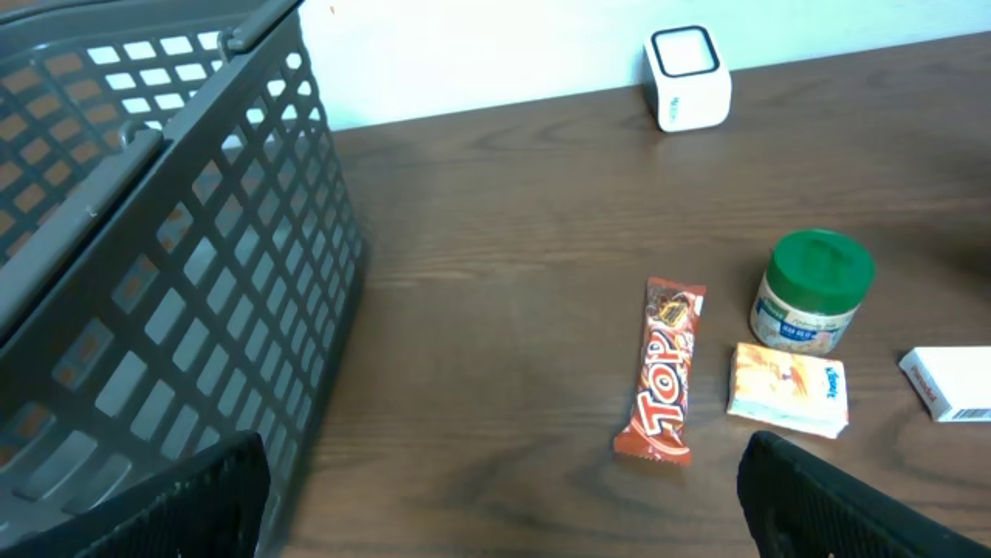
Should the gripper head right in the camera's view if it wants to get sideways closer to the green lid?
Answer: Yes.
If you were moving the green lid instead, would you move it left or right, as the camera sees it, to put it dead centre?
Answer: Left.
